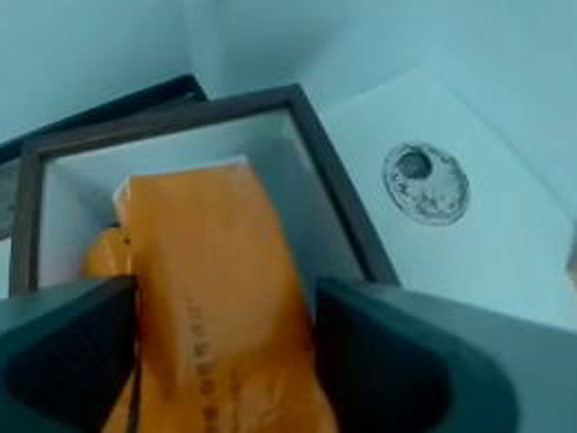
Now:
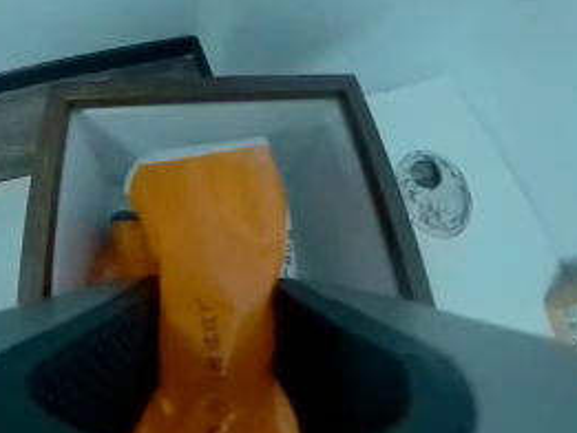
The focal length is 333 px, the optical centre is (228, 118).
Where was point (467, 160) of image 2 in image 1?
[458, 144]
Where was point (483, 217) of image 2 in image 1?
[483, 197]
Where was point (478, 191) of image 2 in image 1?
[473, 172]
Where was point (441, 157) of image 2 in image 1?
[428, 146]
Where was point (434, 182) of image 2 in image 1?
[426, 171]
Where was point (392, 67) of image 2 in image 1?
[370, 67]
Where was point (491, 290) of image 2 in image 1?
[506, 269]
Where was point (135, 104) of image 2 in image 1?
[101, 145]
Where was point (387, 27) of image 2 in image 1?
[359, 30]
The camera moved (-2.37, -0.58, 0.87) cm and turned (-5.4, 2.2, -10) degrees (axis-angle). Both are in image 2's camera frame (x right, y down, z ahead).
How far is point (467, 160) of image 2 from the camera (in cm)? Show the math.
Same point in image 1: (458, 144)
Lens distortion: too large to triangulate
Depth by eye ≈ 23.6 cm
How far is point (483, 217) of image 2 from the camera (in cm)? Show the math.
Same point in image 1: (483, 197)
Lens distortion: too large to triangulate
Depth by eye ≈ 21.2 cm
